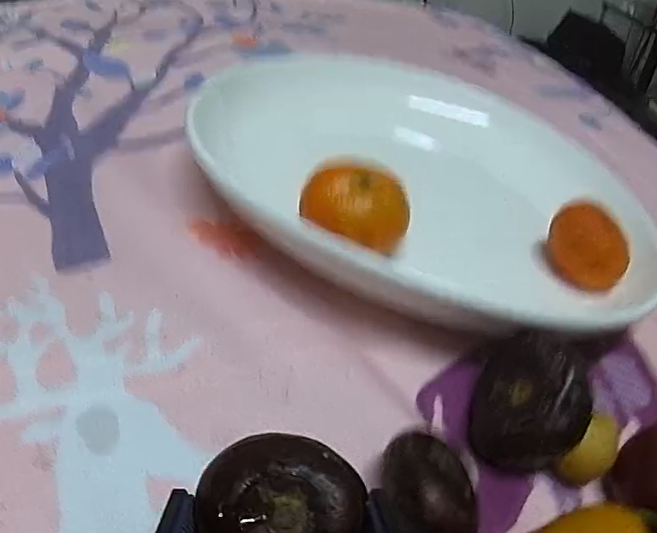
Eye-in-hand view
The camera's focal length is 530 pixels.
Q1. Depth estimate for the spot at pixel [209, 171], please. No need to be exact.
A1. 19 cm

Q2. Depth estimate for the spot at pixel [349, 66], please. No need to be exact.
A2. 34 cm

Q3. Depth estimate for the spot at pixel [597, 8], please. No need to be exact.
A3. 128 cm

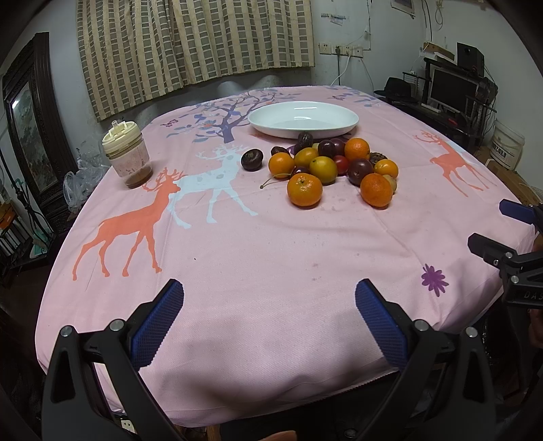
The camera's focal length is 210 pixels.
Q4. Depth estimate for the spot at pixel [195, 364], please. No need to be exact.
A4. 13 cm

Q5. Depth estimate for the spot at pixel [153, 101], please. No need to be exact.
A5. 100 cm

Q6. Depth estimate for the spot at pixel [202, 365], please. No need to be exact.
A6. 13 cm

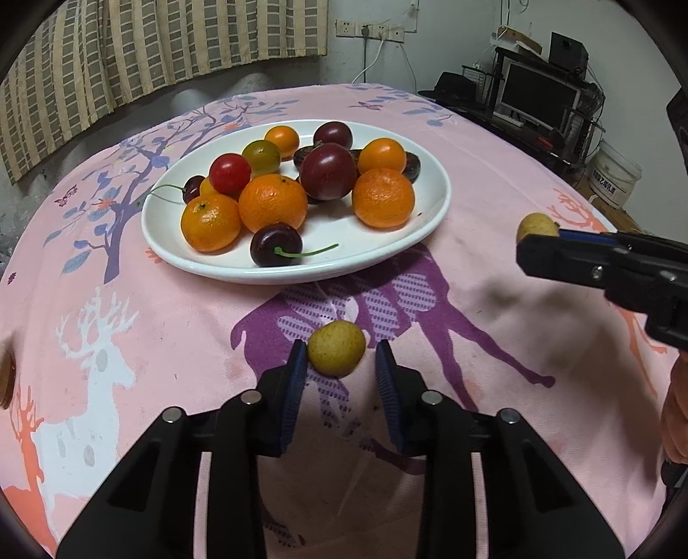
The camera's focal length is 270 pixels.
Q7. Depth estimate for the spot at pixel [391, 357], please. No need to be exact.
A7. 10 cm

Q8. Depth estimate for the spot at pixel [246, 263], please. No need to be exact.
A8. 16 cm

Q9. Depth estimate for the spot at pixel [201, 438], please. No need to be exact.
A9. 6 cm

